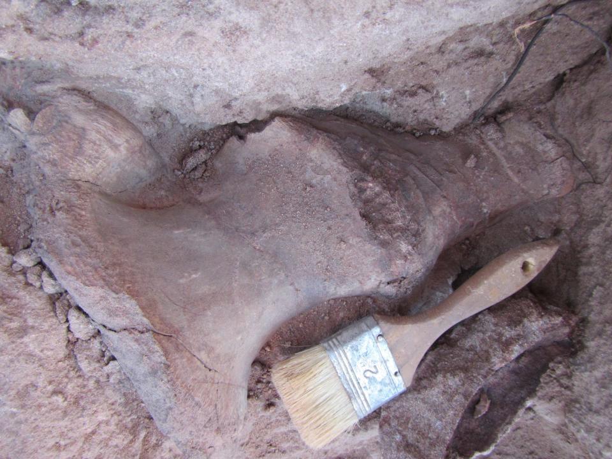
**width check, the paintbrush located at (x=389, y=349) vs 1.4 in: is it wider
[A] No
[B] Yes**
B

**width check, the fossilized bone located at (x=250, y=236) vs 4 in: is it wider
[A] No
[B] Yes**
B

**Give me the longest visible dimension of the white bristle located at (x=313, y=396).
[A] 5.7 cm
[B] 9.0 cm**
A

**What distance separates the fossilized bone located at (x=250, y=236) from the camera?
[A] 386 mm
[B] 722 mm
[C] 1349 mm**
A

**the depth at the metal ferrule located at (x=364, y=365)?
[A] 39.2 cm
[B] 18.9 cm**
A

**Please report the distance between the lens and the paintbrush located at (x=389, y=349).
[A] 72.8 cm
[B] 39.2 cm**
B

